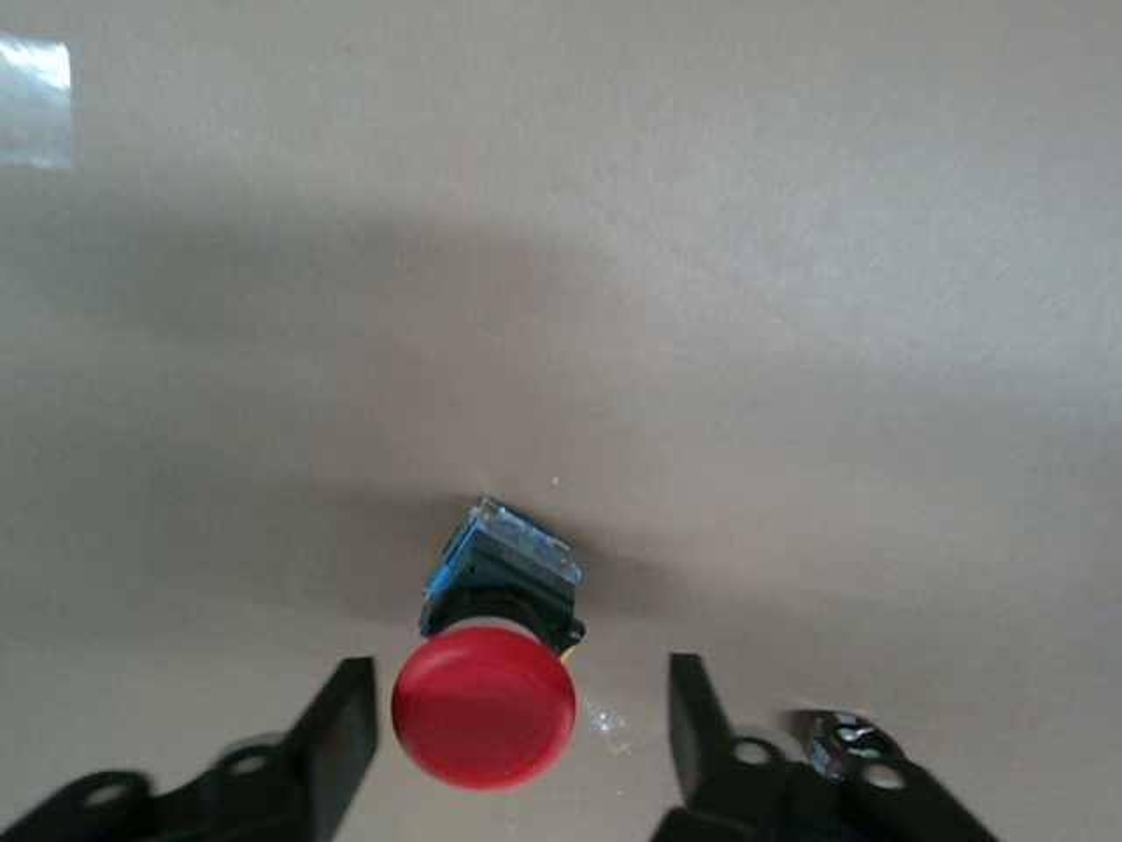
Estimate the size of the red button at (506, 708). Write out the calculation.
True size ~ 3.7 cm
Edge pixels: (393, 708), (574, 708)
Size in pixels = 574 - 393 = 181 px
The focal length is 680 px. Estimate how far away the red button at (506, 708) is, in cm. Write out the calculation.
Distance = focal length * true size / size in pixels = 680 * 3.7 / 181 = 13.9 cm
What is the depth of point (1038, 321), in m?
0.197
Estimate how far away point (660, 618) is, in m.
0.219
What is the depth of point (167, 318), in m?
0.191
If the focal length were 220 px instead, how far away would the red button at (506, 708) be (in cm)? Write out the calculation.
Distance = focal length * true size / size in pixels = 220 * 3.7 / 181 = 4.5 cm
